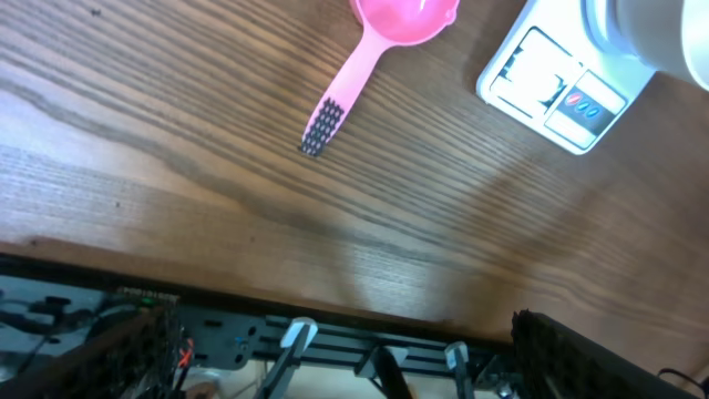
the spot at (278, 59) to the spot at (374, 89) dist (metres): 0.075
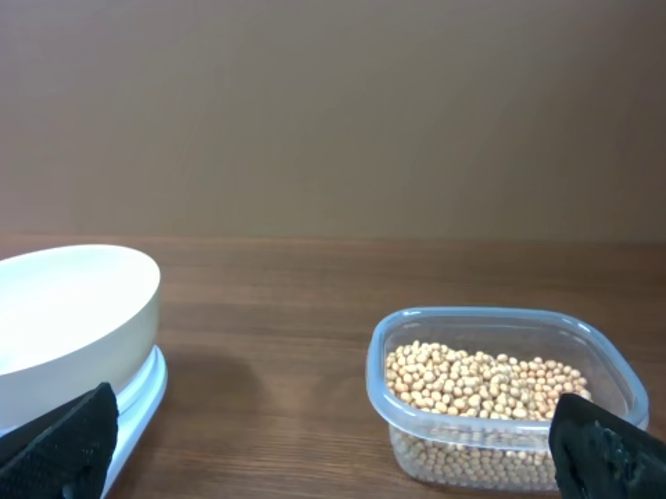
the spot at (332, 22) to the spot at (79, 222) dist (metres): 0.464
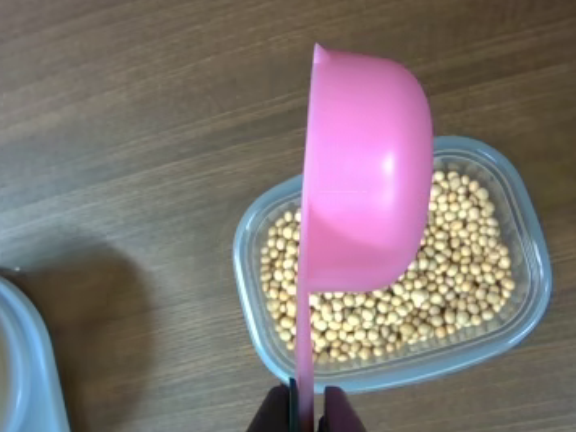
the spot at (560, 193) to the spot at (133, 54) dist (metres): 0.317
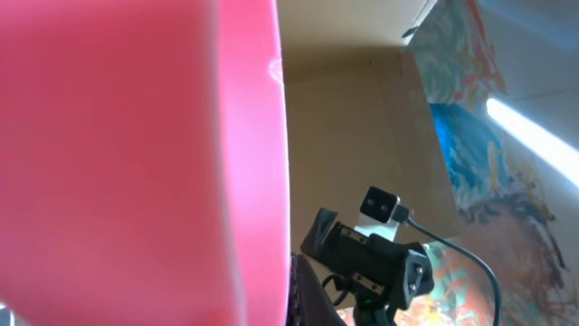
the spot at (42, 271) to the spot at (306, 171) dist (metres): 0.917
